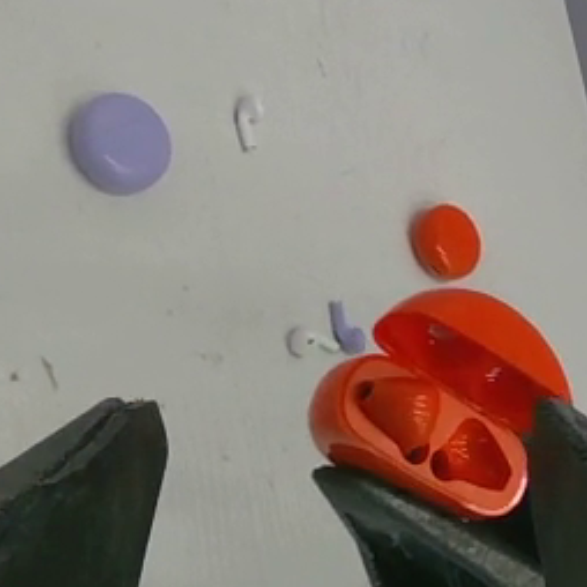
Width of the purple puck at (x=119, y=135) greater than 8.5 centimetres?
no

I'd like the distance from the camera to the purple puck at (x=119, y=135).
around 43.6 centimetres

